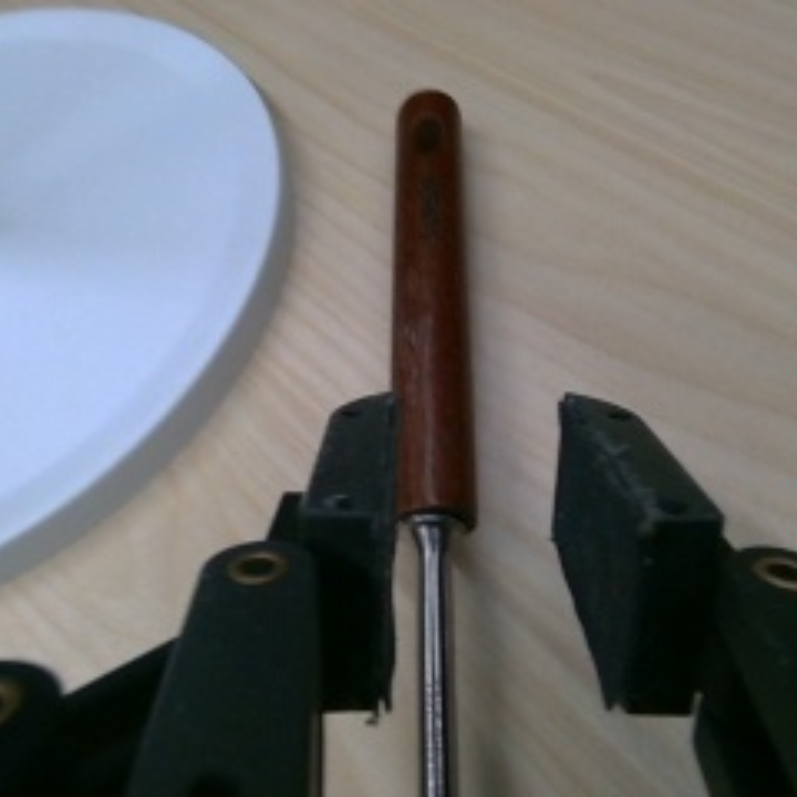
3.8cm of clearance, enough for the brown wooden handle seen at (436, 476)? Format: JSON
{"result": true}

At what distance from the camera does the brown wooden handle seen at (436, 476) appear, in cm? Format: JSON
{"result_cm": 13.2}

